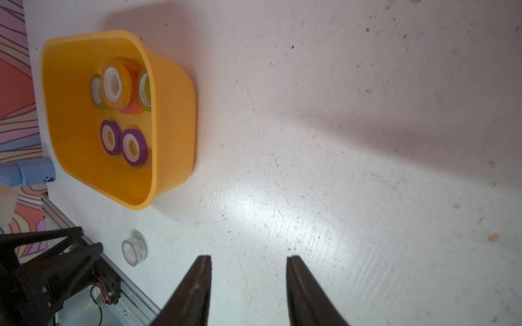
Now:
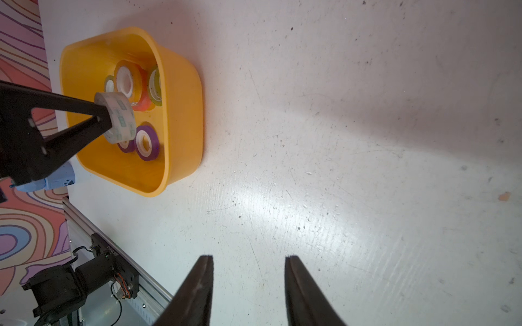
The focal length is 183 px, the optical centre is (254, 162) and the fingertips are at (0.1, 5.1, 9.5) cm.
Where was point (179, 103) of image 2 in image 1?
[169, 112]
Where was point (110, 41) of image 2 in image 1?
[98, 41]
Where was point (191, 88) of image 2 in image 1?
[184, 97]
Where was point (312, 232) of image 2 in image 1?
[303, 254]
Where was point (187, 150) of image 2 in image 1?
[177, 161]
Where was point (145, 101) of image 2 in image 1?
[134, 105]
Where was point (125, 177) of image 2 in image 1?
[110, 185]
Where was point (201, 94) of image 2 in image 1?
[195, 103]
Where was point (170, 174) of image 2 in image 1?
[157, 189]
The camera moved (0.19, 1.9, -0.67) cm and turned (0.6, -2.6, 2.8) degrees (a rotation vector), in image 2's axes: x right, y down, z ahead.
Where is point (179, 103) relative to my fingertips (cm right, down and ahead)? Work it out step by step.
In image 1: (169, 112)
Lens distortion: small, but non-square pixels can throw off triangulation
Depth by eye ≈ 18.4 cm
Right of the camera ≈ -7.5 cm
Down from the camera ≈ -5.6 cm
From the fingertips = (right, down, depth) - fingertips = (-7.5, -5.6, 18.4) - (0.1, 5.1, 9.5) = (-7.6, -10.7, 8.9) cm
Between the fingers? no
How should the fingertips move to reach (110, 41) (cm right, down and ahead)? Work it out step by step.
In image 1: (98, 41)
Lens distortion: small
With the camera's turn undone = (98, 41) rotated by (-0.6, 2.6, -2.8) degrees = (107, 55)
Shift in y = 55 - 41 = 14 px
Pixels from centre = 55 - 162 = -107 px
Depth = (focal length × move down - pixels from centre × move ahead) / shift = (183 × 1.9 - (-107) × (-0.67)) / 14 = (347.7 - 71.69) / 14 = 276.01 / 14 = 19.7 cm
Right of the camera ≈ -15.4 cm
Down from the camera ≈ -12.2 cm
From the fingertips = (right, down, depth) - fingertips = (-15.4, -12.2, 19.7) - (0.1, 5.1, 9.5) = (-15.5, -17.3, 10.2) cm
Between the fingers? no
